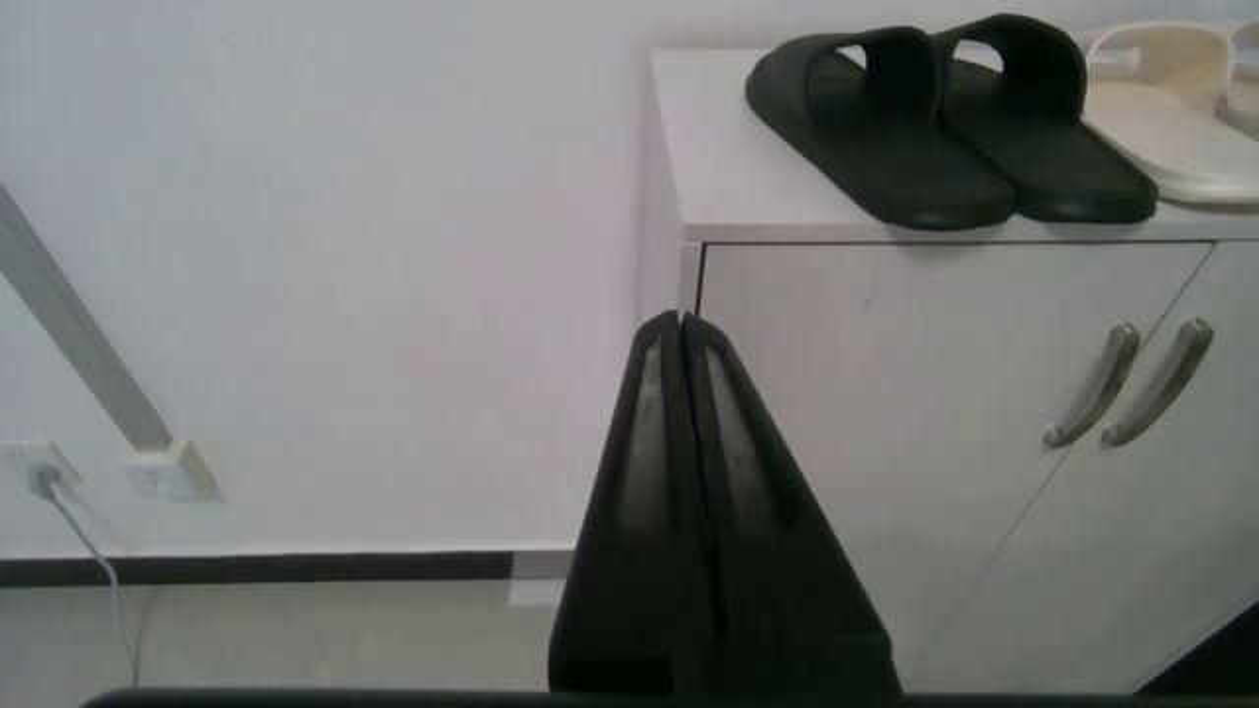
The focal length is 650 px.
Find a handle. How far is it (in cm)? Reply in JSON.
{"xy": [1195, 335], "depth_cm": 30.0}
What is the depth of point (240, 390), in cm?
63.9
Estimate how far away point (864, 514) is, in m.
0.393
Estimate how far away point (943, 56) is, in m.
0.308
